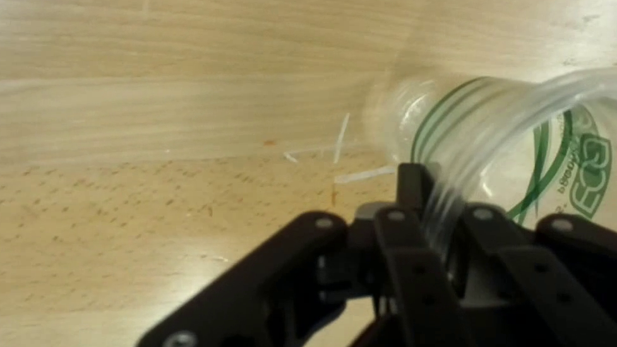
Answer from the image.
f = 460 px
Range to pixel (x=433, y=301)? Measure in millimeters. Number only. 85
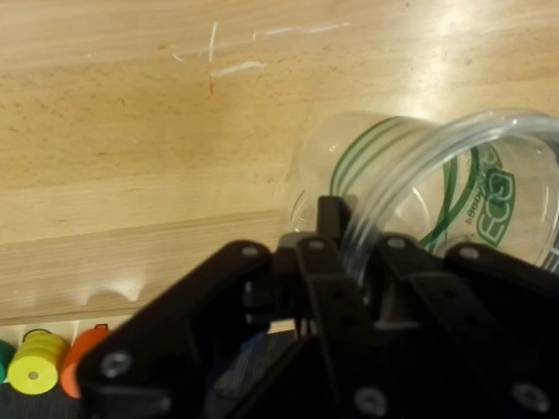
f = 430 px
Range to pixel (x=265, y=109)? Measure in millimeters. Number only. 344
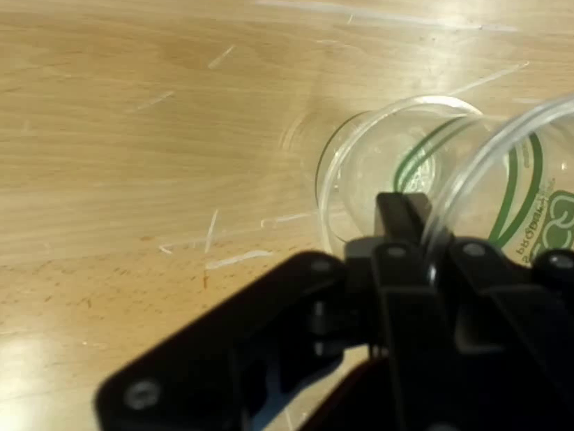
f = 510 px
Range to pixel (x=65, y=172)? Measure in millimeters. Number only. 275
